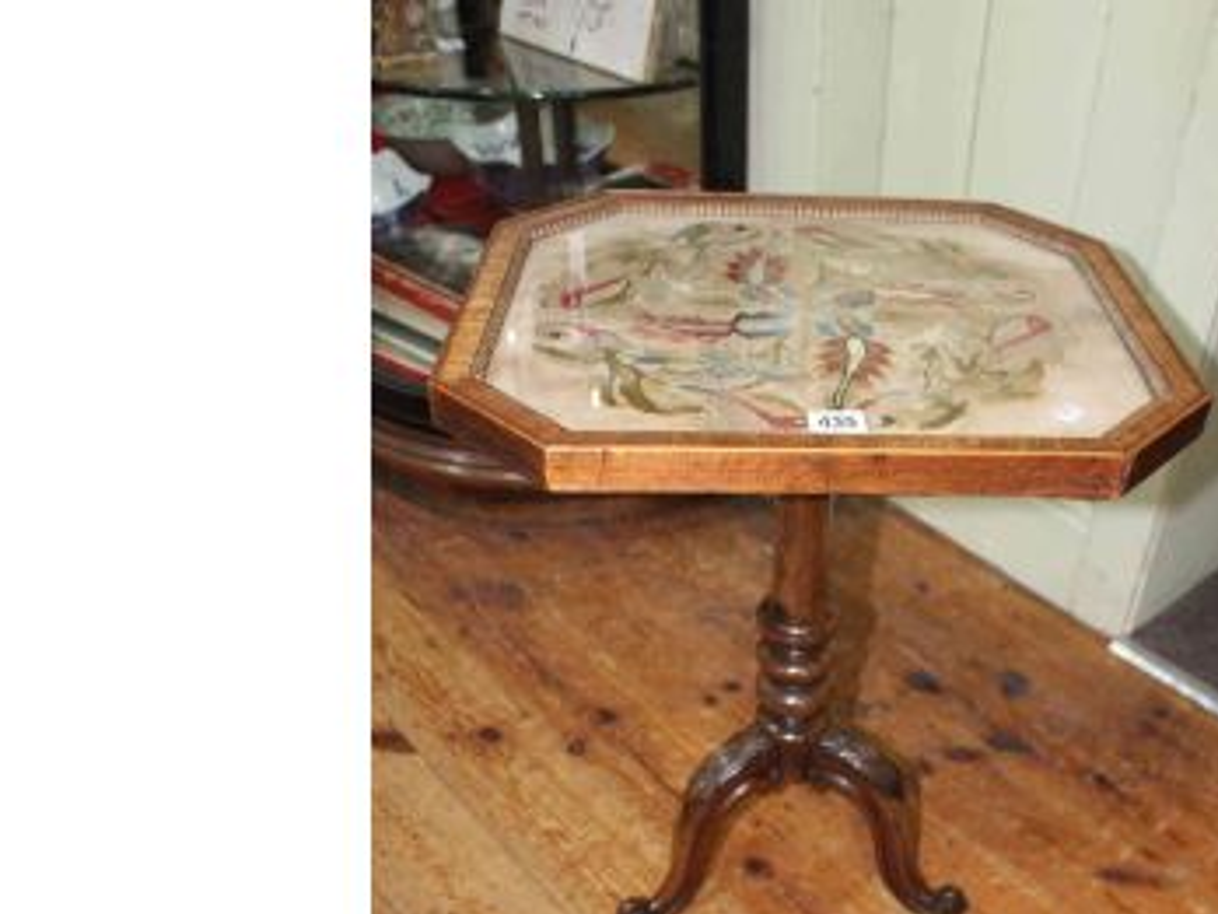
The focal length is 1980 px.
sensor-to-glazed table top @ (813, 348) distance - 5.2 feet
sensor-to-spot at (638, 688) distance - 7.6 feet
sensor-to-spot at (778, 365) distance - 5.1 feet
